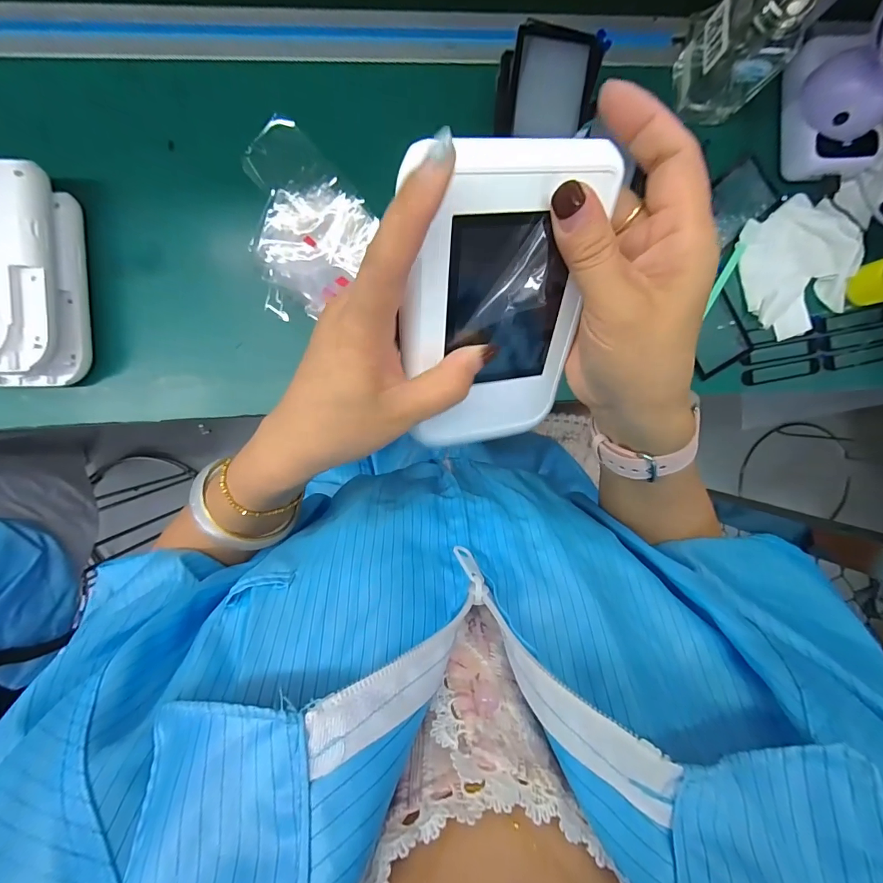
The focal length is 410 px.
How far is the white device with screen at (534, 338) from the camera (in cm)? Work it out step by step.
Edges: (544, 139), (447, 445)
Real size ≈ 16.0 cm
Size in the image = √((544 − 447)² + (445 − 139)²) = 321 px
Distance = focal length × real size ÷ size in the image = 410 × 16.0 ÷ 321 = 20.4 cm
